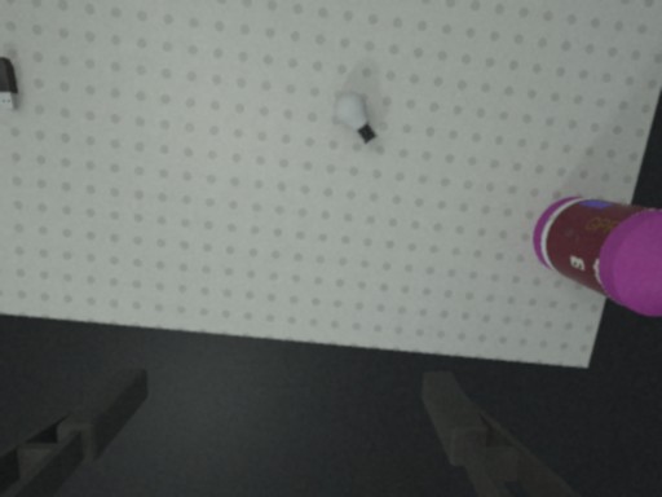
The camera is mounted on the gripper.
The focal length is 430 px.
farther from viewpoint point <233, 95> vs the bottle near <605, 249>: Point <233, 95>
camera depth of the plug near <8, 84>: 32.9 cm
depth separation the bulb near <354, 114> to point <31, 346>: 83.4 cm
the bottle near <605, 249>–the bulb near <354, 114> distance: 19.9 cm
point <552, 4> / the plug near <8, 84> distance: 42.8 cm
Distance (point <31, 346>, point <14, 203>): 101.9 cm
point <370, 366> vs point <255, 285> depth delta: 83.0 cm
